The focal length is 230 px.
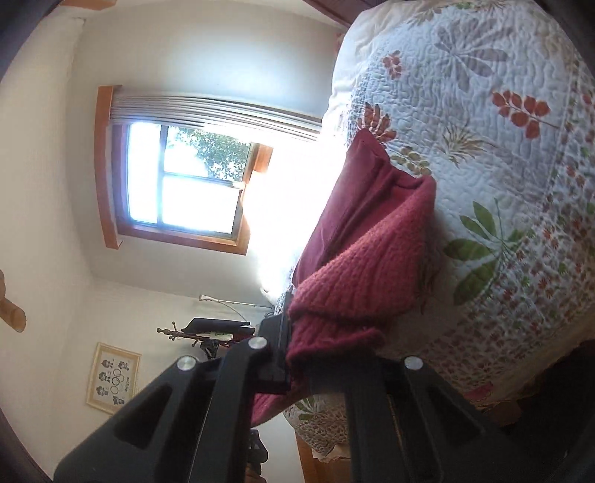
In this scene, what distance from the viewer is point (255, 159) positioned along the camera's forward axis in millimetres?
2064

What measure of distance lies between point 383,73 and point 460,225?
391mm

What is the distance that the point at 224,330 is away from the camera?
2.356 m

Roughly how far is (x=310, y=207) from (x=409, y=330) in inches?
46.36

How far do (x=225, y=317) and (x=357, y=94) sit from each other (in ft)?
10.056

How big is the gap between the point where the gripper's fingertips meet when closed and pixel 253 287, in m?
3.132

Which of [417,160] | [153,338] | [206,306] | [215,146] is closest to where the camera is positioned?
[417,160]

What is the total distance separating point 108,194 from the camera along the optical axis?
1799 millimetres

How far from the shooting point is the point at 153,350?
215.8cm

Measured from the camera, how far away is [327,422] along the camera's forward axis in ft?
1.702

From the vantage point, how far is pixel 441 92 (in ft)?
0.897

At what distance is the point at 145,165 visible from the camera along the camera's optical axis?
1964 mm

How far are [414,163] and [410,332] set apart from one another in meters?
0.299

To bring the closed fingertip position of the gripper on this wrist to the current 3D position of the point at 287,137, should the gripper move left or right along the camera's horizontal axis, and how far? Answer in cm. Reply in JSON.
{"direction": "left", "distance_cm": 10.2}

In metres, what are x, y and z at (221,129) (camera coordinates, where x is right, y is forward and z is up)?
(-0.660, 1.681, 0.966)

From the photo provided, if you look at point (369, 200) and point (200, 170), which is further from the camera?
point (200, 170)

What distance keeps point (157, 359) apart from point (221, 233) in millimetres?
1793

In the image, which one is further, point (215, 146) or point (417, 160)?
point (215, 146)

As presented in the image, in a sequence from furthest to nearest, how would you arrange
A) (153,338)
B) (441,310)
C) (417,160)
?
(153,338), (417,160), (441,310)

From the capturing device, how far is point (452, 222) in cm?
26.6

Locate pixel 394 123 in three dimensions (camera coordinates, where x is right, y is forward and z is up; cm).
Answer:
(20.2, 40.6, 25.6)

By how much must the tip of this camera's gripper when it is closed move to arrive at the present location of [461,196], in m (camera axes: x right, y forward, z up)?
(0.239, 0.141, 0.106)

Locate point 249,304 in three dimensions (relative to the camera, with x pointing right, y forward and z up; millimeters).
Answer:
(-742, 3274, -914)

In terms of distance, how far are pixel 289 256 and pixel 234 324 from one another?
1273mm

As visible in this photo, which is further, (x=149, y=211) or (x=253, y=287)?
(x=253, y=287)

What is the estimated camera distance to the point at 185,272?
2.774 metres

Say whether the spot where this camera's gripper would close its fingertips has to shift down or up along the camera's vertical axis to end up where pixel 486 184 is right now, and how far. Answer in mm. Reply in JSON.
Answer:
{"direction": "up", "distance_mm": 124}
